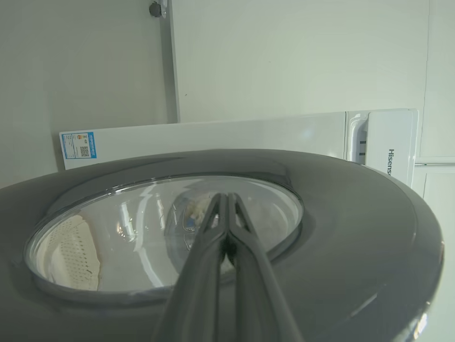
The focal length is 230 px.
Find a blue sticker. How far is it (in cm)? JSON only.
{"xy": [78, 141], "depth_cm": 56.0}
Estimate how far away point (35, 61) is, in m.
0.654
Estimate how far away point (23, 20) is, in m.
0.626
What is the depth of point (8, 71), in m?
0.572
